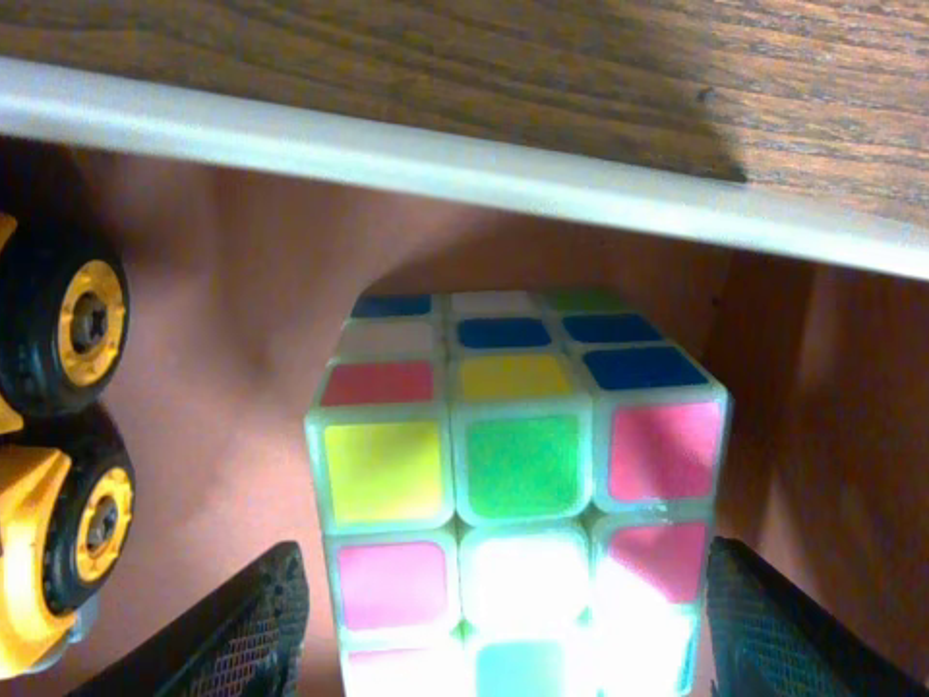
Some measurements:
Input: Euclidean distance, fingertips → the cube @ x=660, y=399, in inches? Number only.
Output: 1.5
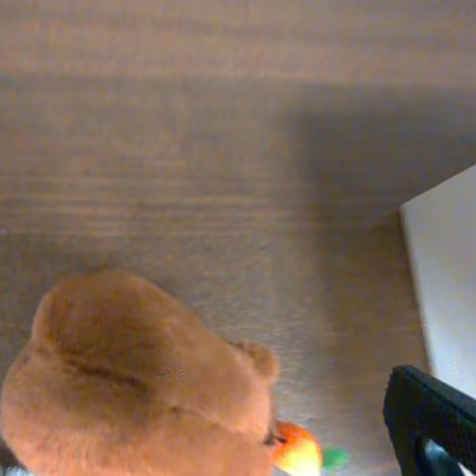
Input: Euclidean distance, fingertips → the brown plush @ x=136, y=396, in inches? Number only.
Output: 1.6
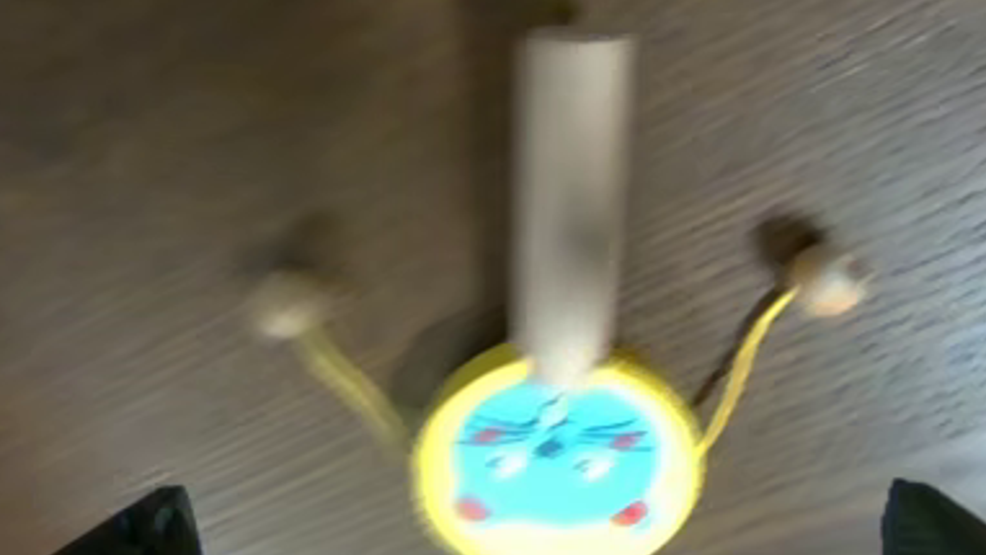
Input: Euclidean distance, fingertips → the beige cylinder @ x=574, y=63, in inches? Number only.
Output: 2.7
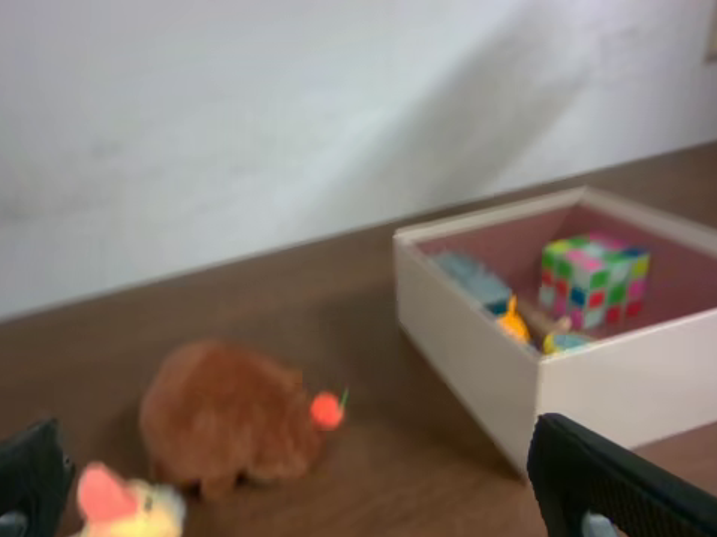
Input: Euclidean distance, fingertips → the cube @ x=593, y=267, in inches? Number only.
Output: 14.7
